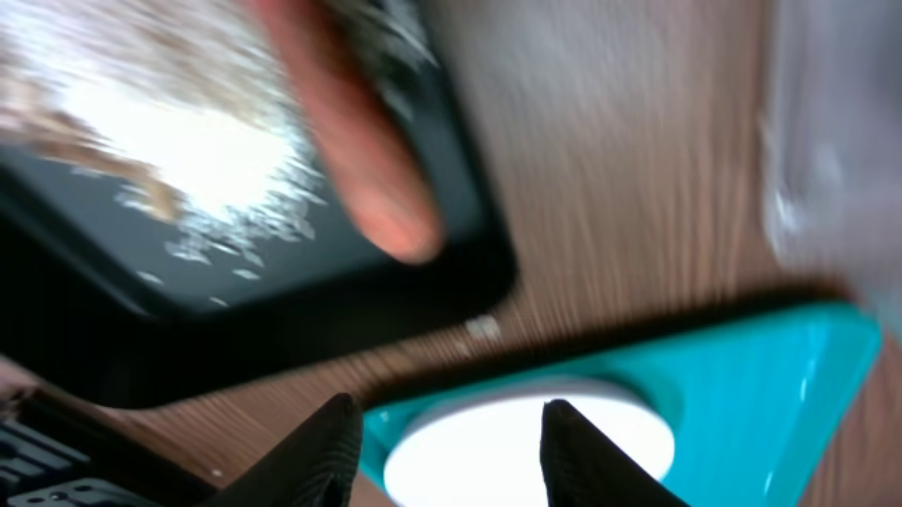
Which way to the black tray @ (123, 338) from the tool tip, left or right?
Left
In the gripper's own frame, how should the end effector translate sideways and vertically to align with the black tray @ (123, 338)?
Left: 5.7 inches, then down: 2.0 inches
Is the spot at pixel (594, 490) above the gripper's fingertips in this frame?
No
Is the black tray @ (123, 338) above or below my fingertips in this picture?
Above
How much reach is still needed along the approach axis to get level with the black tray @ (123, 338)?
About 3.7 inches
